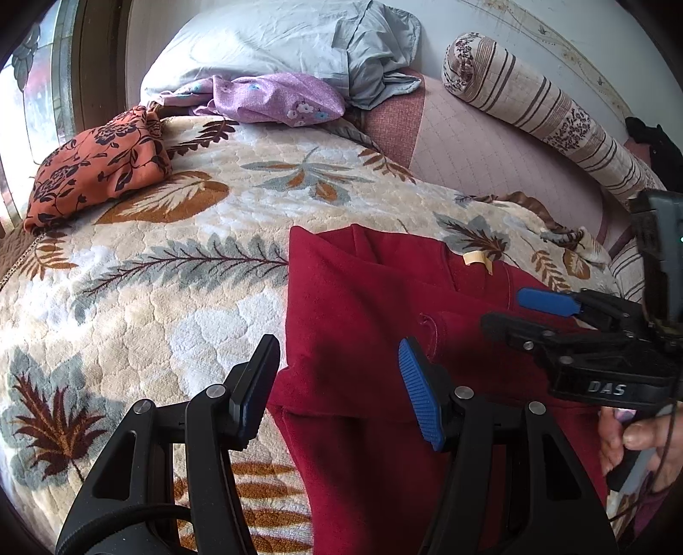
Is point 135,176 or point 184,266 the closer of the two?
point 184,266

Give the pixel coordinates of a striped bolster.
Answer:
[542,106]

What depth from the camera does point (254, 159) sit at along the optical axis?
1.116ft

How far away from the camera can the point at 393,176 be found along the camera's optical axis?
405mm

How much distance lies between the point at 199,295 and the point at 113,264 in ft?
0.35

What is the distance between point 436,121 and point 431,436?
514 mm

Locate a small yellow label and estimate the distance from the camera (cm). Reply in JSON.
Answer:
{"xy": [476, 258], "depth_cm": 27.3}

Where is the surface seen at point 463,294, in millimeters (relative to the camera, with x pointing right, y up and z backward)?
(126, -15, -242)

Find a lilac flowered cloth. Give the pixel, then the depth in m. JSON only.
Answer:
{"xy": [273, 98], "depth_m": 0.322}

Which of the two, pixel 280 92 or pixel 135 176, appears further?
pixel 280 92

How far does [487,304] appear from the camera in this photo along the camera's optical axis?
0.24 meters

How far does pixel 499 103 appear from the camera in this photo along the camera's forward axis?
0.34 metres

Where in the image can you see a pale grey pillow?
(273, 38)

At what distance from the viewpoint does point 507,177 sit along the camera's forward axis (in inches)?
17.35

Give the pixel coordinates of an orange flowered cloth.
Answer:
(98,167)

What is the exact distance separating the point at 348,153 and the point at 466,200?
230mm

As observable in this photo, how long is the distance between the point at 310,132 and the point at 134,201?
11.78 inches

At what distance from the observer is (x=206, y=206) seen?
0.835 feet

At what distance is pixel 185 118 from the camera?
1.167ft

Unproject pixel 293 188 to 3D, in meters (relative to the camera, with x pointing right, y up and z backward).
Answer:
(-0.056, 0.117, -0.320)

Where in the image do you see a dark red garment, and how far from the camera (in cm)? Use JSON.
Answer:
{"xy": [363, 324], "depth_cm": 17.0}

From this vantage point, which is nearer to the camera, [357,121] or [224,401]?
[224,401]

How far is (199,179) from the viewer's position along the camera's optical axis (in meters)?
0.28
